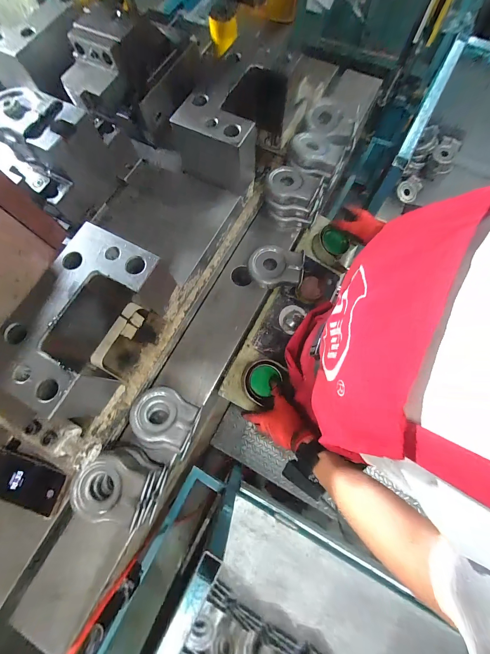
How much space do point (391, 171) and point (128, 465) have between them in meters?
0.919

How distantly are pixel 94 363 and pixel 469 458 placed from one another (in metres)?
0.505

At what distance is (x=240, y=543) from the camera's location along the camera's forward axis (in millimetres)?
793

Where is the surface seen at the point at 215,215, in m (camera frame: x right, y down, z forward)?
(-0.055, -0.208, 0.494)

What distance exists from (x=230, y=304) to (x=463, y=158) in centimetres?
109.3

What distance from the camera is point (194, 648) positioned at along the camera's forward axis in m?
0.684

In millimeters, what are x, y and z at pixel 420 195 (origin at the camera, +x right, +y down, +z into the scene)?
(706, -529, 1060)

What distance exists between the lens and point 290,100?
1.719 ft

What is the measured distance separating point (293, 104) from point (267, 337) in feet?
1.559

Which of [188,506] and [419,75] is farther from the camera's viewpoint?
[188,506]

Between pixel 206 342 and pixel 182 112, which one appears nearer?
pixel 182 112

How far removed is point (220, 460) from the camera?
128.4cm

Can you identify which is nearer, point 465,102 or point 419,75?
point 465,102

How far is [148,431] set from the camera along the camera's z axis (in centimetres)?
47.2

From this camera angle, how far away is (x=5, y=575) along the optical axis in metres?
0.445

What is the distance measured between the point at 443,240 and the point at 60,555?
0.711 m

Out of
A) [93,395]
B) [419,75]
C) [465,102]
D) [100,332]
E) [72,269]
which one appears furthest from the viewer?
[419,75]

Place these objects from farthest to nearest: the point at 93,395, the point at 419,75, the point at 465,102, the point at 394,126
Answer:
the point at 394,126, the point at 419,75, the point at 465,102, the point at 93,395

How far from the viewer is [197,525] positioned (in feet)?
4.552

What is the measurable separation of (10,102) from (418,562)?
2.680 ft

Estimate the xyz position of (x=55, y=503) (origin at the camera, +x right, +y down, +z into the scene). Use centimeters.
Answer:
(-33.6, 31.2, 46.7)

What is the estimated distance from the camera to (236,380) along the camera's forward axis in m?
0.546

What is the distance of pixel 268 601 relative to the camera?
749mm
